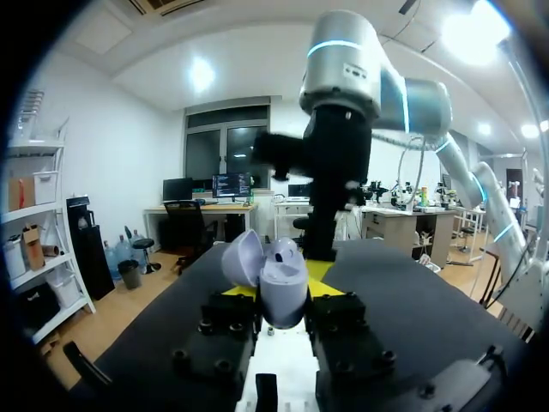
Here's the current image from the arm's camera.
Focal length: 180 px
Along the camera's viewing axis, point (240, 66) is 1.7 m out.
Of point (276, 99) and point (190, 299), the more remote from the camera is point (276, 99).
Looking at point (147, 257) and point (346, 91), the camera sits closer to point (346, 91).
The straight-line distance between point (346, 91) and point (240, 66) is 2.3 m.
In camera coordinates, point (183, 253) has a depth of 2.3 m.
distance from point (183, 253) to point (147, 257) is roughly 0.6 m
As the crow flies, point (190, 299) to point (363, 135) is 0.4 m.
